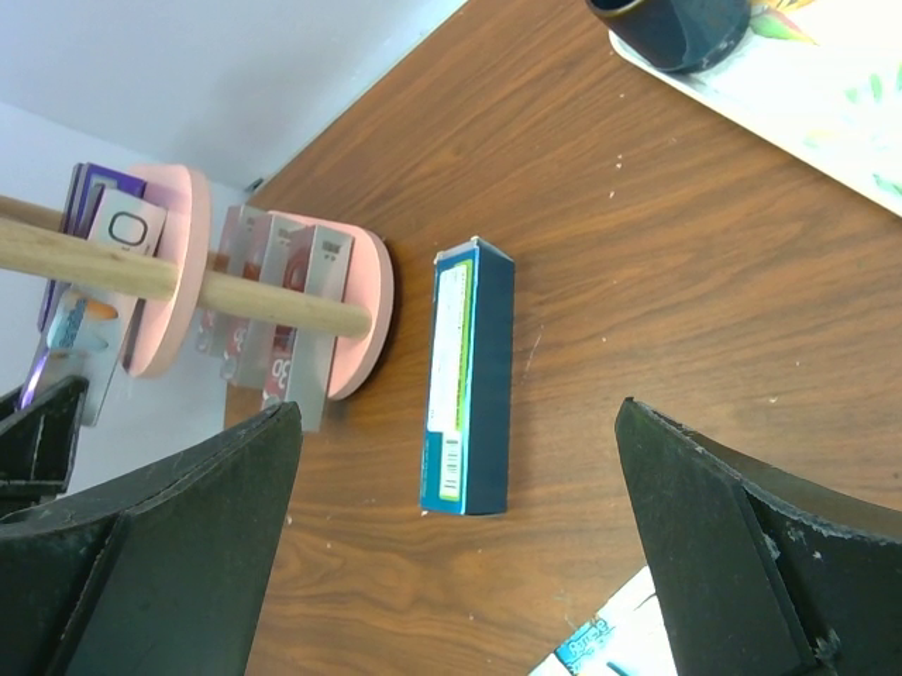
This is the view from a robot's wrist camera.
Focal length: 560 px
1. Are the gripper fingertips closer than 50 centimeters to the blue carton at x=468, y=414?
yes
